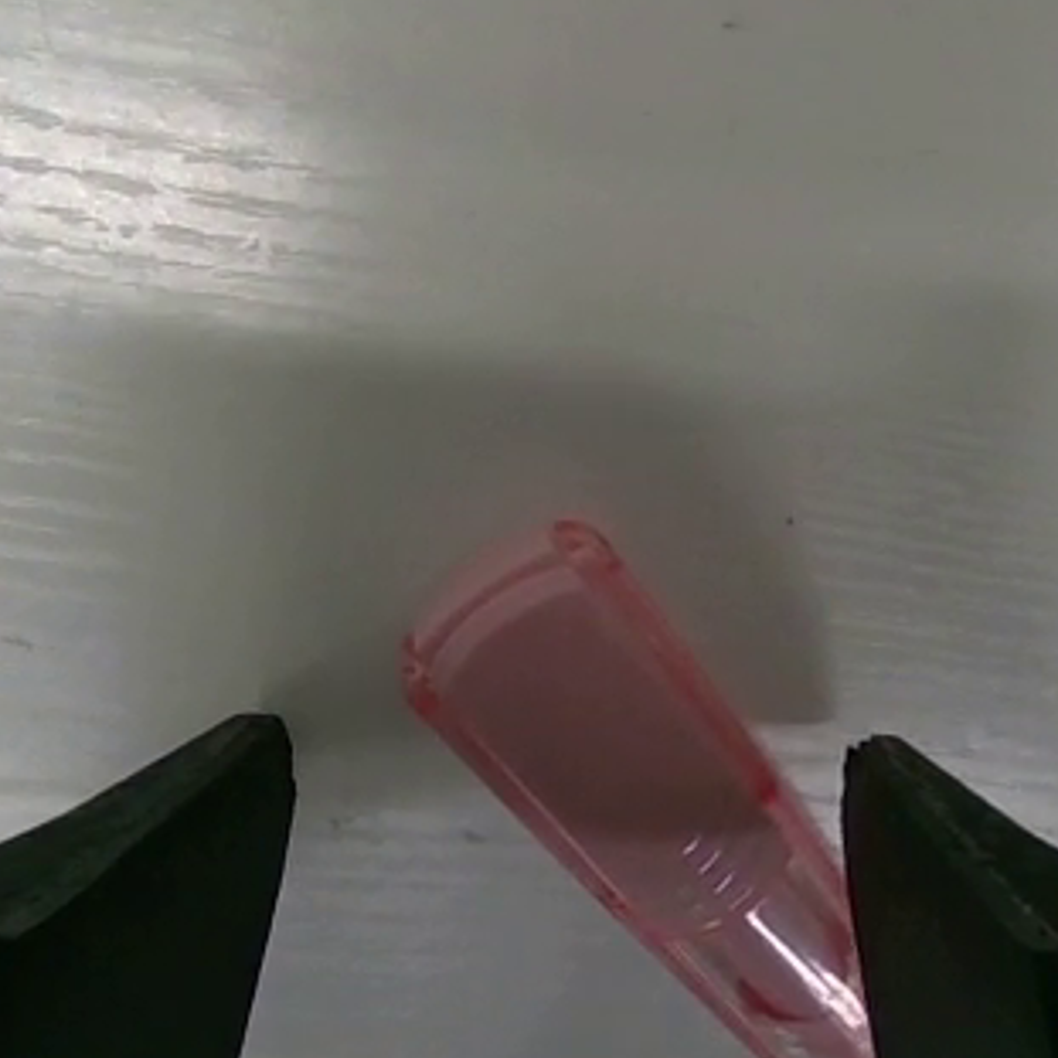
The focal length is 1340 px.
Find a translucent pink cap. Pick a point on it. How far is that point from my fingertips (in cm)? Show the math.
Where the fingertips would meet: pixel (557, 753), depth ~ 14.9 cm
Translucent pink cap: pixel (549, 668), depth ~ 14.4 cm
Forward = object depth - fingertip depth = 14.4 - 14.9 = -0.5 cm
Right of the fingertips ~ -0.1 cm
Down from the fingertips ~ -1.0 cm
Distance = sqrt(forward**2 + right**2 + down**2) = sqrt((-0.5)**2 + (-0.1)**2 + (-1.0)**2) = 1.1 cm
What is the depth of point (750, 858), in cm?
15.8
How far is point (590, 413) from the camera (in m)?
0.14
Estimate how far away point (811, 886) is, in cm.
16.2
